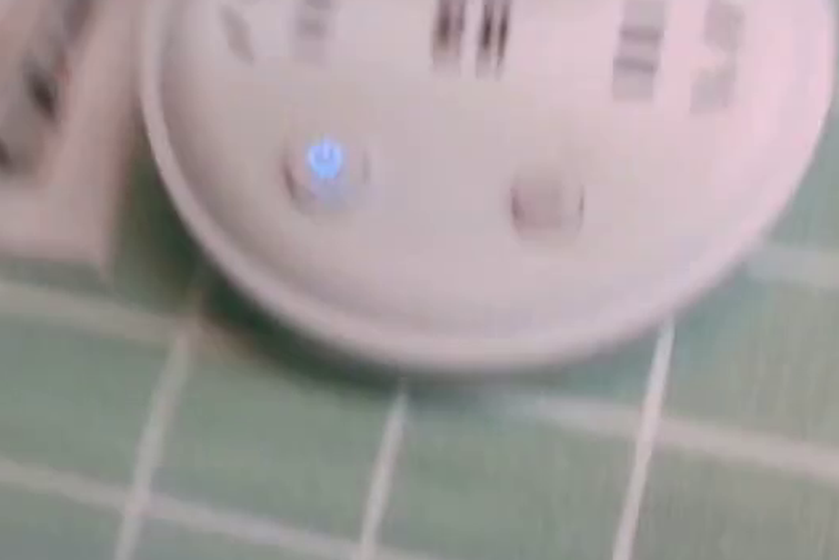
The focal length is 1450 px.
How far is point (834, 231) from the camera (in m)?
0.295
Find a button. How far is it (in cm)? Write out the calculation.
Pixel: (324, 166)
Edge pixels: (286, 173), (368, 173)
Apparent size = 368 − 286 = 82 px
True size ≈ 1.6 cm
Distance = focal length × true size ÷ apparent size = 1450 × 1.6 ÷ 82 = 28.3 cm
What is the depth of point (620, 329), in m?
0.271
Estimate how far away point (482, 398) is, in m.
0.297
